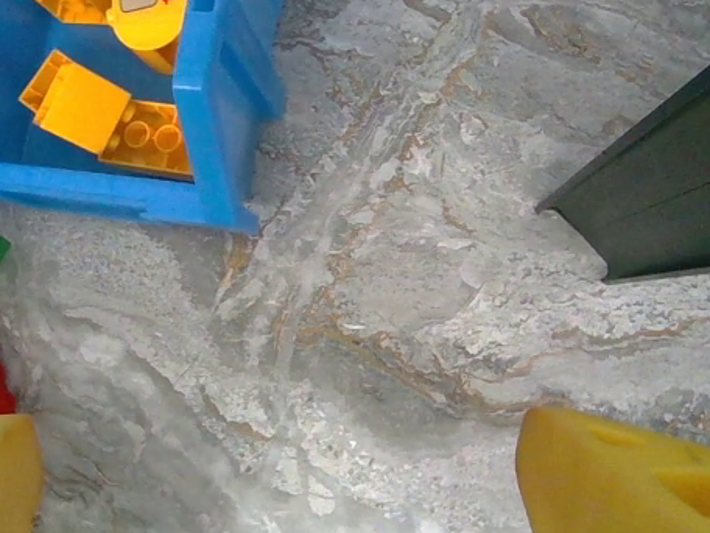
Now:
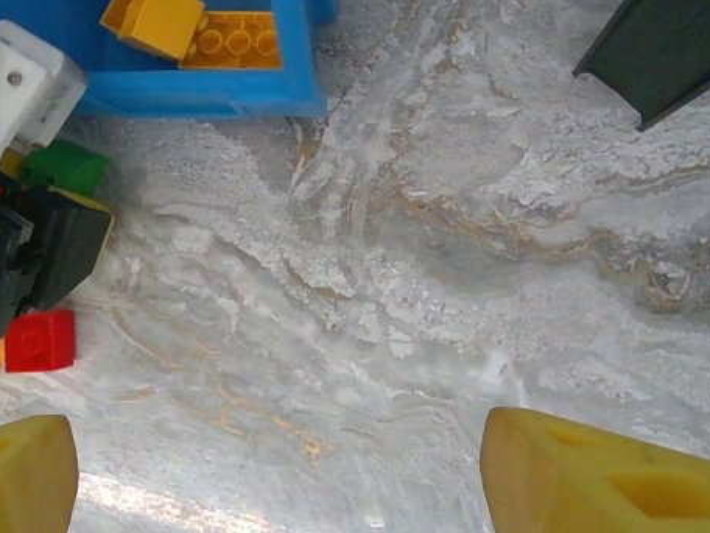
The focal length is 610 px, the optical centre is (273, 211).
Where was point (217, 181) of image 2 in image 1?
[135, 286]
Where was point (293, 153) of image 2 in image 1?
[221, 264]
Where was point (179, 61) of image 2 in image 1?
[98, 154]
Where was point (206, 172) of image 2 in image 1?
[124, 274]
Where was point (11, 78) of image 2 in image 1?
moved
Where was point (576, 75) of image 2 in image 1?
[539, 211]
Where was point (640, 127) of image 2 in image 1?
[606, 278]
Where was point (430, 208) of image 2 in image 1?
[366, 344]
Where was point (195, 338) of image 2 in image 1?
[93, 465]
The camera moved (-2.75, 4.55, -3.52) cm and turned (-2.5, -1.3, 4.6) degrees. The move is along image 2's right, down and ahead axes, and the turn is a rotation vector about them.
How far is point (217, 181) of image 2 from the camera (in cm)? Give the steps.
In image 1: (135, 286)
Lens distortion: small
With the camera's turn undone = (135, 286) rotated by (2.5, 1.3, -4.6) degrees = (155, 269)
Disparity in y = 269 - 181 = 88 px
Pixels from centre = 269 - 211 = 58 px
Depth = (focal length * move down - pixels from centre * move ahead) / disparity = (610 * 4.55 - 58 * (-3.52)) / 88 = (2775.5 - (-204.16)) / 88 = 2979.66 / 88 = 33.9 cm
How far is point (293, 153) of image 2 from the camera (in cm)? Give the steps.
In image 1: (221, 264)
Lens distortion: small
With the camera's turn undone = (221, 264) rotated by (2.5, 1.3, -4.6) degrees = (238, 241)
Disparity in y = 241 - 153 = 88 px
Pixels from centre = 241 - 211 = 30 px
Depth = (focal length * move down - pixels from centre * move ahead) / disparity = (610 * 4.55 - 30 * (-3.52)) / 88 = (2775.5 - (-105.6)) / 88 = 2881.1 / 88 = 32.7 cm
